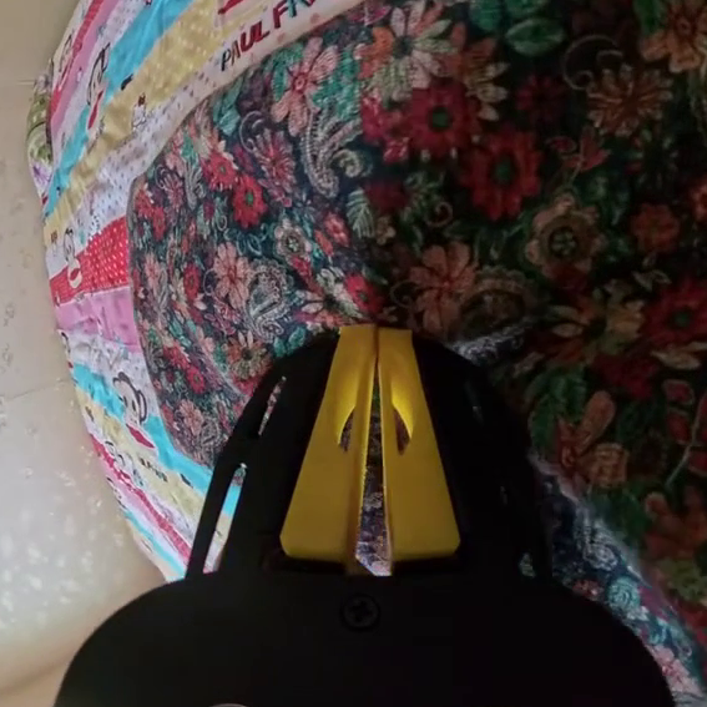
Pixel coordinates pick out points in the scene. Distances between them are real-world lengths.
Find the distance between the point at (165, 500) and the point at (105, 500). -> 115.4 cm.
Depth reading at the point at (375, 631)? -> 4.4 cm.
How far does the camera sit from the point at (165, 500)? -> 74.0 cm.
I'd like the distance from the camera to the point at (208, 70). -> 25.5 cm.
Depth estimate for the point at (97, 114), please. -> 50.2 cm.
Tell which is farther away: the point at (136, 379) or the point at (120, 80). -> The point at (136, 379).
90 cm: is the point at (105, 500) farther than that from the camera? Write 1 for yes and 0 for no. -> 1
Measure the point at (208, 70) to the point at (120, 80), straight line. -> 37.3 cm.
